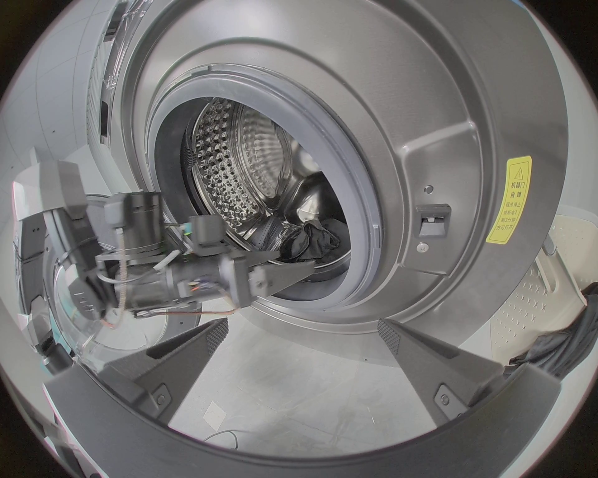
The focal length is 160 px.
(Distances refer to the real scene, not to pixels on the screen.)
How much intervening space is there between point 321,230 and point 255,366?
0.514 meters

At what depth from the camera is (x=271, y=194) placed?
0.520 metres

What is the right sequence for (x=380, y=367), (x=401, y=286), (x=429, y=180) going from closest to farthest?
(x=429, y=180) < (x=401, y=286) < (x=380, y=367)

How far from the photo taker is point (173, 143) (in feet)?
0.519

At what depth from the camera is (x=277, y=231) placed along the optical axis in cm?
50.4

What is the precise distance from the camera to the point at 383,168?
78 millimetres

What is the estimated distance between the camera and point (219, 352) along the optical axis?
54.1 cm

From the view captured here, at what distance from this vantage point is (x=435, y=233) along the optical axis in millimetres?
85

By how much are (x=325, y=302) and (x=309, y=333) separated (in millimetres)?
171

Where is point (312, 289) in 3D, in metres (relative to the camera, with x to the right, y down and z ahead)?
(0.021, 0.079, 0.245)

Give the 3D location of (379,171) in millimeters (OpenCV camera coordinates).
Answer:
(44, -37, 80)

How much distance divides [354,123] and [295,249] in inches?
13.46

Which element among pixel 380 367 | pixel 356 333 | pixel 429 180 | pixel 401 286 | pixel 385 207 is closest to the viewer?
pixel 429 180

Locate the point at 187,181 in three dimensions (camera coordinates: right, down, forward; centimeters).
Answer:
(-19.6, -10.1, 24.2)

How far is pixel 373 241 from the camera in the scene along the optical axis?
0.354ft

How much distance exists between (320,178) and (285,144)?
0.403 feet

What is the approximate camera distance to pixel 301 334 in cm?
35.3

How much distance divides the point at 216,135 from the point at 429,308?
55.9 cm

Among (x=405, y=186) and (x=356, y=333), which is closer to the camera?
(x=405, y=186)

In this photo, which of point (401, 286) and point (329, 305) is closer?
point (401, 286)

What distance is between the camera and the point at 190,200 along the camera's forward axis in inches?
10.29

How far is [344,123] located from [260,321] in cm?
52.3

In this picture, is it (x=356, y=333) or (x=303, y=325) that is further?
(x=303, y=325)
